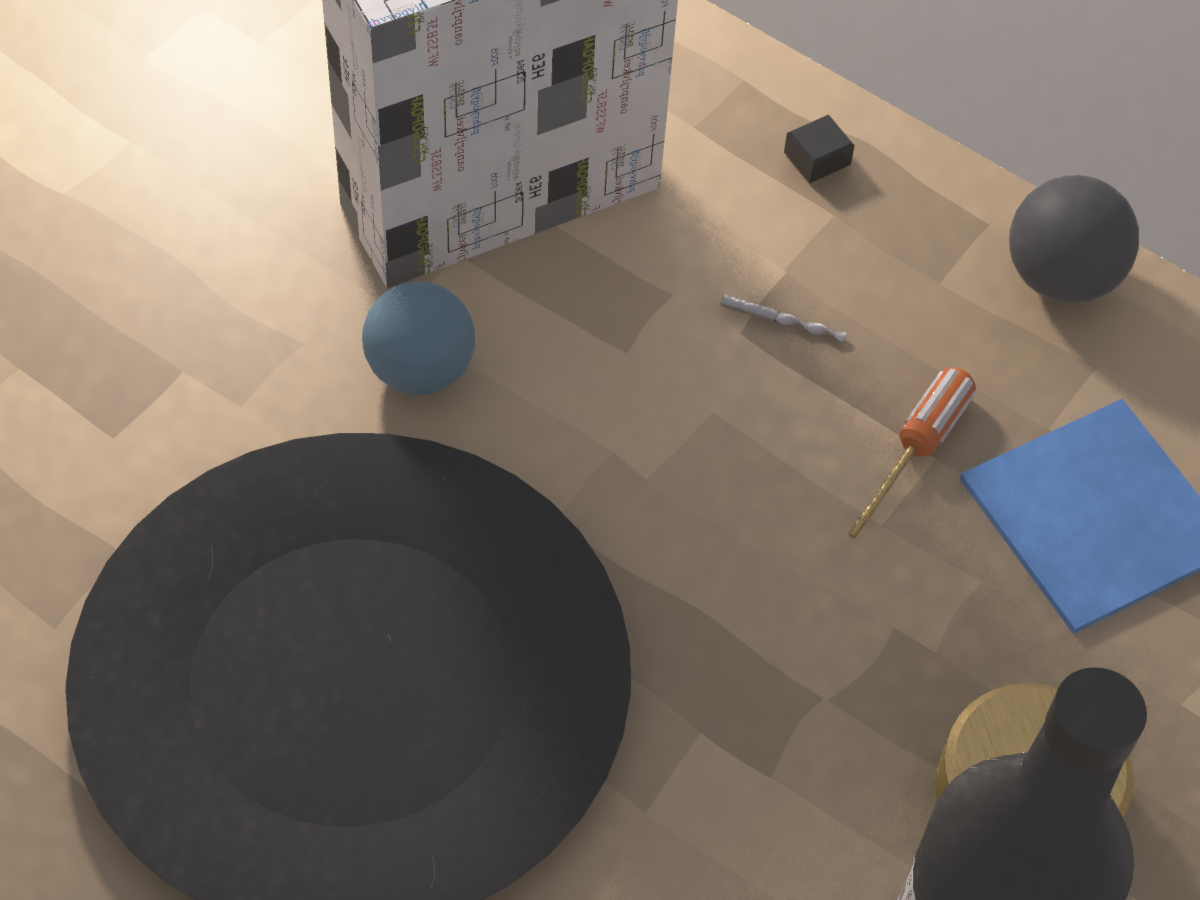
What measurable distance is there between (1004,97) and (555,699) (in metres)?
0.71

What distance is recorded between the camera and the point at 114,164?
1235 millimetres

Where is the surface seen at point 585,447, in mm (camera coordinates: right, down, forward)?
(-7, -1, 1148)

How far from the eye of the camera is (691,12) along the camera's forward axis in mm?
1313

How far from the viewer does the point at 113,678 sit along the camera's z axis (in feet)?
3.46

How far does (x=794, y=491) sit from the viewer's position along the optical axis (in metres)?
1.14

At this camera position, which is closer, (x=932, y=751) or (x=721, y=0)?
(x=932, y=751)

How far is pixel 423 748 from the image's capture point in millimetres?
1050

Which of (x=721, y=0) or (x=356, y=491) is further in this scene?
(x=721, y=0)

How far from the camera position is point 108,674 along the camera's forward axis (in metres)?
1.05

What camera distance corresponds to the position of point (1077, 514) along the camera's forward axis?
1132 millimetres

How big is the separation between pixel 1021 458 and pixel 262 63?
476mm

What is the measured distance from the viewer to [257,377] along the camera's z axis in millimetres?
1163

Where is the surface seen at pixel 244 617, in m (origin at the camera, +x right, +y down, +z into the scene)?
(-0.169, 0.079, 1.083)

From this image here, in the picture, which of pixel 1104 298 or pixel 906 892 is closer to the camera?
pixel 906 892

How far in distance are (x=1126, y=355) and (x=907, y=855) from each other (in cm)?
31.2

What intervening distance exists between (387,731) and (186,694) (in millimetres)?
95
